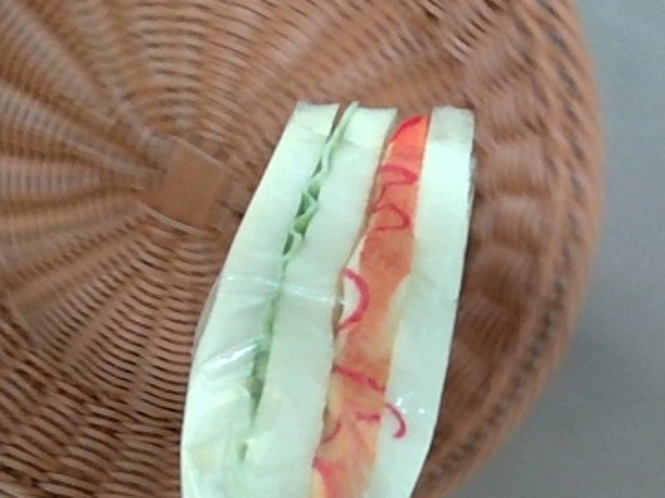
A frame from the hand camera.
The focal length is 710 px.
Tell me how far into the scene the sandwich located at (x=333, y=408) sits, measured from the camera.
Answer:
0.140 m
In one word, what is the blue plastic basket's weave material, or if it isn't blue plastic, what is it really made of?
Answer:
Wicker
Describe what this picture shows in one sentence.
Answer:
A white-bread sandwich with green and orange-red fillings, in clear wrapping, is seen above a round brown wicker basket on a grey surface.
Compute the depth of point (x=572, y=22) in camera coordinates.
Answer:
0.216 m
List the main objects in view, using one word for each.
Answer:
sandwich, basket
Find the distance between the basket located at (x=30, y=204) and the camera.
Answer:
0.308 m
